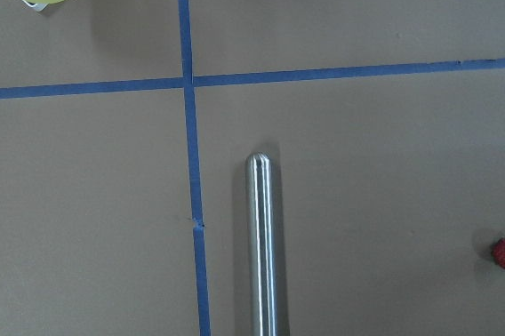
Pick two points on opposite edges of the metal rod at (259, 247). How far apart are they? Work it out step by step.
True size ≈ 2.1 cm
Edge pixels: (250, 248), (273, 247)
Apparent size = √((273 - 250)² + (248 - 247)²) = 23 px
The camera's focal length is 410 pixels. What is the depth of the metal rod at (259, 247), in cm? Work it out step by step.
Distance = focal length · true size / apparent size = 410 · 2.1 / 23 = 37.4 cm
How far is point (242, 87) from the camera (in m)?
0.395
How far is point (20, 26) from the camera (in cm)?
38.6
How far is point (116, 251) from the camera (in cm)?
38.9
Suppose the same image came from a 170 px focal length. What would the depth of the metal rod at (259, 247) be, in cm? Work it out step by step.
Distance = focal length · true size / apparent size = 170 · 2.1 / 23 = 15.5 cm
